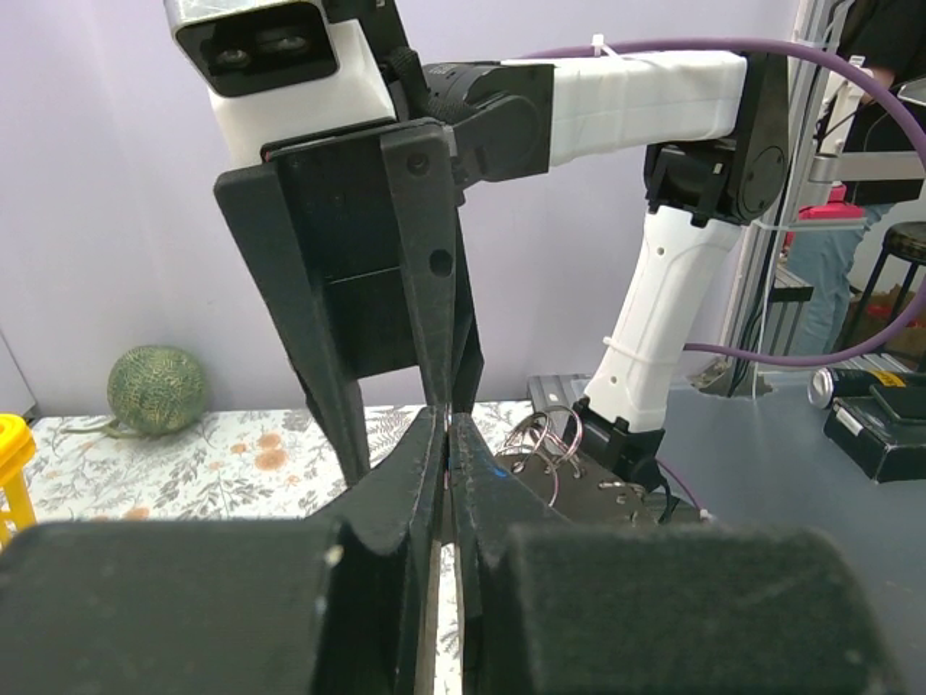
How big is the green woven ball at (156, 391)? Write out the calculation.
Actual size ≈ 11.4 cm
Opposite edges: (156, 346), (156, 435)
Apparent size = 435 − 346 = 89 px
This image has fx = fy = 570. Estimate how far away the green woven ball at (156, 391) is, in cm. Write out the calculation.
Depth = focal length × actual size ÷ apparent size = 570 × 11.4 ÷ 89 = 73.0 cm
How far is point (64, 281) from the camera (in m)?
0.756
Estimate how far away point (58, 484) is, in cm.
68.6
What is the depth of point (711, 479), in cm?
66.5
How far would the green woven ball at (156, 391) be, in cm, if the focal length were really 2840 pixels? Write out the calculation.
Depth = focal length × actual size ÷ apparent size = 2840 × 11.4 ÷ 89 = 363.8 cm
